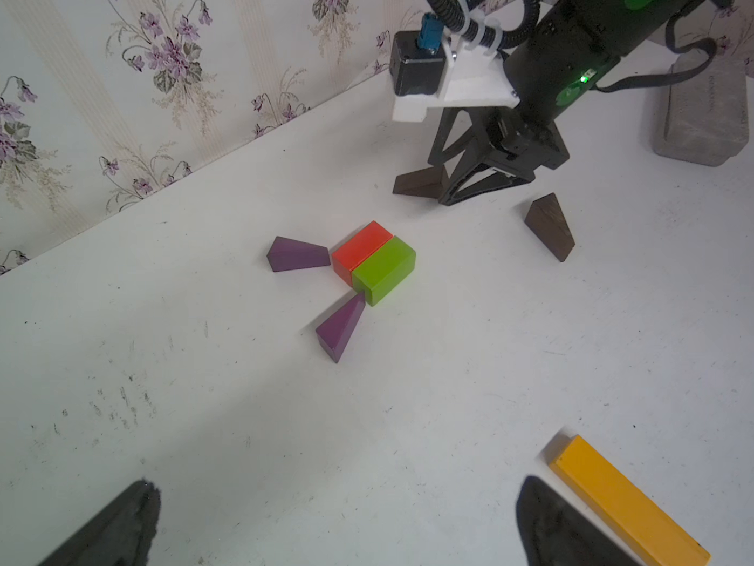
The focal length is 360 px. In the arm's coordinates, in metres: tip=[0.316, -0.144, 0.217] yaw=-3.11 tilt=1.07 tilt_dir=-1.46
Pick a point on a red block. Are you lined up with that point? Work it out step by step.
Red block: at (373, 236)
Where the gripper would land if lowered vertically: (375, 534)
Gap right in the image ~ 0.014 m
Gap up in the image ~ 0.238 m
Image right, in the arm's axes = (cos(yaw), sin(yaw)) = (cos(-3.11), sin(-3.11)) = (-1.000, -0.032)
Image up, in the arm's axes = (-sin(yaw), cos(yaw)) = (0.032, -1.000)
Move = gap right * image right + gap up * image up = 0.014 * (-1.000, -0.032) + 0.238 * (0.032, -1.000) = (-0.006, -0.238) m
Goal = tip + move = (0.316, -0.144) + (-0.006, -0.238) = (0.310, -0.382) m
Length of the move = sqrt((-0.006)**2 + (-0.238)**2) = 0.238 m
Lined up (within 0.02 m)? 0.238 >= 0.02, so no
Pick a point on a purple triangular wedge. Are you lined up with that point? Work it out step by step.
Purple triangular wedge: at (290, 254)
Where the gripper would land if lowered vertically: (375, 534)
Gap right in the image ~ -0.071 m
Gap up in the image ~ 0.225 m
Image right, in the arm's axes = (cos(yaw), sin(yaw)) = (cos(-3.11), sin(-3.11)) = (-1.000, -0.032)
Image up, in the arm's axes = (-sin(yaw), cos(yaw)) = (0.032, -1.000)
Move = gap right * image right + gap up * image up = -0.071 * (-1.000, -0.032) + 0.225 * (0.032, -1.000) = (0.078, -0.223) m
Goal = tip + move = (0.316, -0.144) + (0.078, -0.223) = (0.394, -0.367) m
Length of the move = sqrt(0.078**2 + (-0.223)**2) = 0.236 m
Lined up (within 0.02 m)? 0.236 >= 0.02, so no
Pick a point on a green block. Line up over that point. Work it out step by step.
Green block: at (388, 265)
Where the gripper would land if lowered vertically: (375, 534)
Gap right in the image ~ 0.025 m
Gap up in the image ~ 0.203 m
Image right, in the arm's axes = (cos(yaw), sin(yaw)) = (cos(-3.11), sin(-3.11)) = (-1.000, -0.032)
Image up, in the arm's axes = (-sin(yaw), cos(yaw)) = (0.032, -1.000)
Move = gap right * image right + gap up * image up = 0.025 * (-1.000, -0.032) + 0.203 * (0.032, -1.000) = (-0.019, -0.204) m
Goal = tip + move = (0.316, -0.144) + (-0.019, -0.204) = (0.297, -0.348) m
Length of the move = sqrt((-0.019)**2 + (-0.204)**2) = 0.205 m
Lined up already (within 0.02 m)? 0.205 >= 0.02, so no
